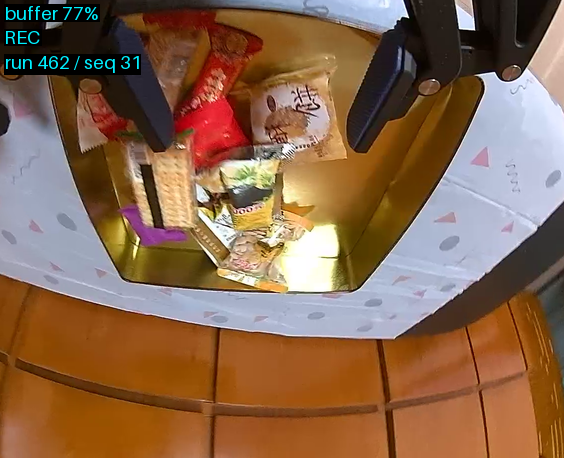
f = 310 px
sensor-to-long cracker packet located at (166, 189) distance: 21.3cm
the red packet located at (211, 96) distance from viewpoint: 18.5cm
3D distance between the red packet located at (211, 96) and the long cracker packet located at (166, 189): 7.6cm
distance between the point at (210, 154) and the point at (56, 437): 51.4cm
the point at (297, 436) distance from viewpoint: 47.5cm
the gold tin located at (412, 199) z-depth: 25.0cm
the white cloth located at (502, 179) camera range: 28.3cm
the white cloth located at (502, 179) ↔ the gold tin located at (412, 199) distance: 14.7cm
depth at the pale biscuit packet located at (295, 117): 19.7cm
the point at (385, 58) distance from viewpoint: 7.2cm
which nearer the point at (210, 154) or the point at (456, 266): the point at (210, 154)
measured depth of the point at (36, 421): 30.6cm
